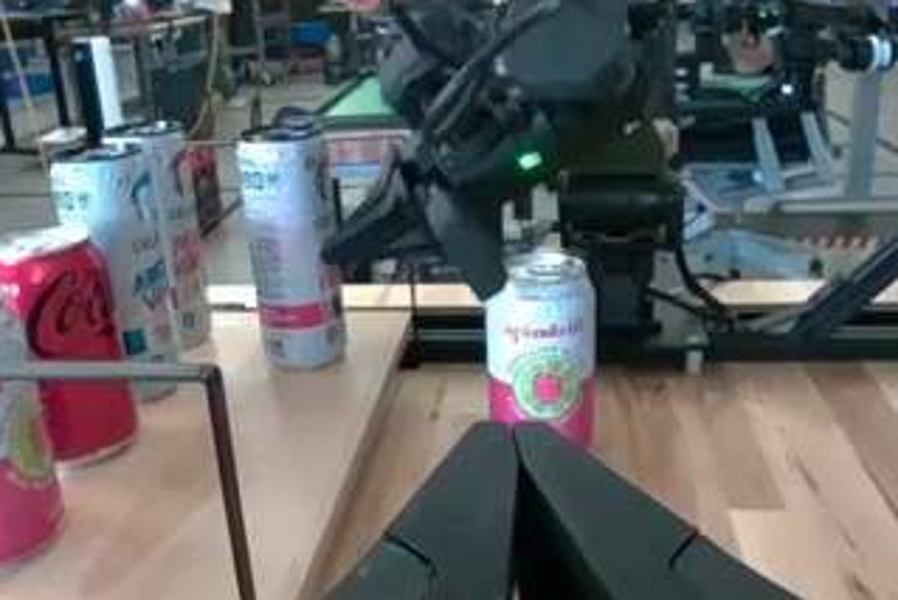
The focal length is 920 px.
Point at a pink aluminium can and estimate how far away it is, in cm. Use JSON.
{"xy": [541, 311], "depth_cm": 52.5}
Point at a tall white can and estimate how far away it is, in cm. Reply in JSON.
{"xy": [159, 139], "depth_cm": 57.6}
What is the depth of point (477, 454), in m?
0.094
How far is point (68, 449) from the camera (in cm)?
49.5
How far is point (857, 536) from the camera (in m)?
0.485
